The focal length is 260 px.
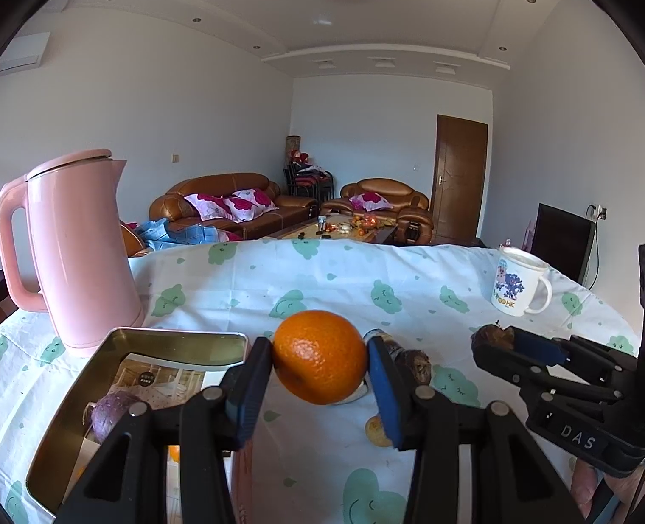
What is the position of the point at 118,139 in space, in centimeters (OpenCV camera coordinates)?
(-188.2, -118.1, 165.6)

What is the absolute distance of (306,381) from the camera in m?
0.100

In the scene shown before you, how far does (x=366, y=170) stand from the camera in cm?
416.0

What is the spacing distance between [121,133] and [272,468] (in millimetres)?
2766

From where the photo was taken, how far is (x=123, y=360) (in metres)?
0.197

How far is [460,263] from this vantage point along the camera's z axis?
0.434 metres

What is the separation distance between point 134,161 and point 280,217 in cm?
172.0

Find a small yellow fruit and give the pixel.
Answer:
(377, 431)

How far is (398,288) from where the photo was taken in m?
0.402

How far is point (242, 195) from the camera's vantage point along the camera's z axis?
2852mm

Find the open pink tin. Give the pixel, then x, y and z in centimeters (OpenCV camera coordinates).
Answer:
(114, 352), at (-20.8, 8.7, 18.5)

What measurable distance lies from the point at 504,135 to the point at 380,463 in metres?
4.233

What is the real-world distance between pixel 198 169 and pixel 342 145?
2490 mm

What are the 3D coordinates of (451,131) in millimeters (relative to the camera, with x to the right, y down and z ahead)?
(2118, -2174, 3506)

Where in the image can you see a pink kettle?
[78,250]

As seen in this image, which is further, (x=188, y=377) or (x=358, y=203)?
(x=358, y=203)

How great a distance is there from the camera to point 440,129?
140.16 inches

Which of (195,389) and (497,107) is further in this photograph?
(497,107)

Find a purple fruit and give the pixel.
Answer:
(110, 414)

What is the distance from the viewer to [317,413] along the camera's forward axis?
188 mm

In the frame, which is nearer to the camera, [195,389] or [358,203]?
[195,389]
